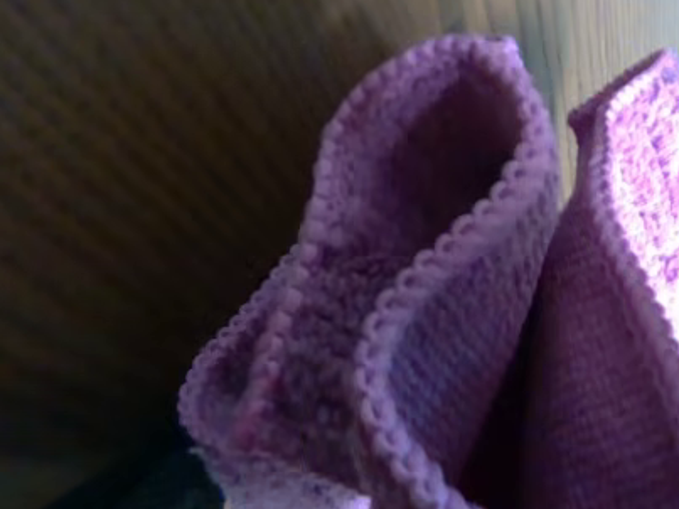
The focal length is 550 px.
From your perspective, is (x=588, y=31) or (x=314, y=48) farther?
(x=588, y=31)

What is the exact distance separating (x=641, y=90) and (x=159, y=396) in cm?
9.1

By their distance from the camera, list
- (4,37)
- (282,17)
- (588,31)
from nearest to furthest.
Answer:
(4,37), (282,17), (588,31)

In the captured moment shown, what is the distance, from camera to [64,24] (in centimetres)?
6.6

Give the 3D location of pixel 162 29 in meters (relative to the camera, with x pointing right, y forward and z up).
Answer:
(-0.023, 0.074, 0.029)

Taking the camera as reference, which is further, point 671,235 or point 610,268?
point 671,235

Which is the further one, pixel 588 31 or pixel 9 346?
pixel 588 31

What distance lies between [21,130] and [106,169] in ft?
0.035

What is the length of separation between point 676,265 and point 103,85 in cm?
9.3

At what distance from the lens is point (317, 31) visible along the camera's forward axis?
0.092m

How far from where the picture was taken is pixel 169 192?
3.22 inches

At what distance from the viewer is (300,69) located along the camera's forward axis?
3.62 inches

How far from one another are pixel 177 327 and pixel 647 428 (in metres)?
0.068

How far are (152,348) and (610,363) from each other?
0.215ft

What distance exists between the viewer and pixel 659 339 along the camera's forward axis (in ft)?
0.199

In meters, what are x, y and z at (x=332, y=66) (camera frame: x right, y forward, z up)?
(-0.001, 0.097, 0.033)

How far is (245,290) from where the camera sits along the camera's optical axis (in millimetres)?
97

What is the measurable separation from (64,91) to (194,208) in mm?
24

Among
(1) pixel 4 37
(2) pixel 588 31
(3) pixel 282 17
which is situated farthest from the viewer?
(2) pixel 588 31

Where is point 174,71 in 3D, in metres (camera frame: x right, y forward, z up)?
(-0.022, 0.077, 0.025)

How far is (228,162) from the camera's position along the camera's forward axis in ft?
0.286

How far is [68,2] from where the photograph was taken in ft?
0.215

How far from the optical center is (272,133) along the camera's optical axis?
92 millimetres
